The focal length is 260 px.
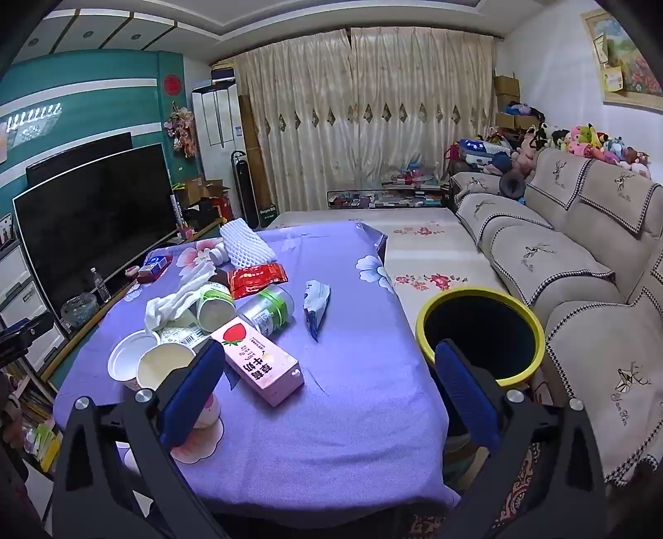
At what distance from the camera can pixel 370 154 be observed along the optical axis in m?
2.720

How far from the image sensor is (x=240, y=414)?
9.32 inches

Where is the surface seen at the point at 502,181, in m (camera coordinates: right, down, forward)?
(1.456, -0.753, 1.687)

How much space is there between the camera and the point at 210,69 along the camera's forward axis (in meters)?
2.019

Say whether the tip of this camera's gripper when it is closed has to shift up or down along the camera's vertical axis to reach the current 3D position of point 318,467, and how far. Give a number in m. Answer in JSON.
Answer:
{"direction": "down", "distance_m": 0.142}

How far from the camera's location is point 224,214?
2458 millimetres

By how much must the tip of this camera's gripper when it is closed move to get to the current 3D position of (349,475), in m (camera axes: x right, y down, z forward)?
(0.017, 0.145, 0.044)

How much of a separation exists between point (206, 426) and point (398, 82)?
121.99 inches

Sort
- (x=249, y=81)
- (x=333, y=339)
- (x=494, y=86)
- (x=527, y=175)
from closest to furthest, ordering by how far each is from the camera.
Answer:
(x=333, y=339) → (x=527, y=175) → (x=494, y=86) → (x=249, y=81)

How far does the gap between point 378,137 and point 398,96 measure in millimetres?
559

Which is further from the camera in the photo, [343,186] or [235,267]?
[343,186]

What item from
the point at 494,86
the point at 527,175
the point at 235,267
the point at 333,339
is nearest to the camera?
the point at 333,339

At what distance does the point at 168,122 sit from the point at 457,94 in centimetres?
308.9

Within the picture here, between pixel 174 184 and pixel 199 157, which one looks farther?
pixel 199 157

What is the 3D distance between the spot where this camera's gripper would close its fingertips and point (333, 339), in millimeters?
205

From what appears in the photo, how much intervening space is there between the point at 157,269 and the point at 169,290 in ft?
0.395

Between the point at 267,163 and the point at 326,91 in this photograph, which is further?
the point at 267,163

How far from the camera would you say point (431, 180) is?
243.8 cm

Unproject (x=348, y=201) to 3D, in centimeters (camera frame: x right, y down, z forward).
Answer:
(21.3, -76.0, 269.5)

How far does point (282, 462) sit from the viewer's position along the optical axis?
0.188 m

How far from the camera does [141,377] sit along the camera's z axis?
0.615ft

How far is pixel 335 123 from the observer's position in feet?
8.470

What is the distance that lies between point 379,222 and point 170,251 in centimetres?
184.3

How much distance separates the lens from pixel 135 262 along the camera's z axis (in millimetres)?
1581

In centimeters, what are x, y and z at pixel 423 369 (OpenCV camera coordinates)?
(11.2, 11.7, 27.2)

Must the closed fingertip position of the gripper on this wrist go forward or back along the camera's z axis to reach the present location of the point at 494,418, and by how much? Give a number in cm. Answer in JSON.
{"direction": "back", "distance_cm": 7.5}

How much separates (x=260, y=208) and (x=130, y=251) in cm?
164.0
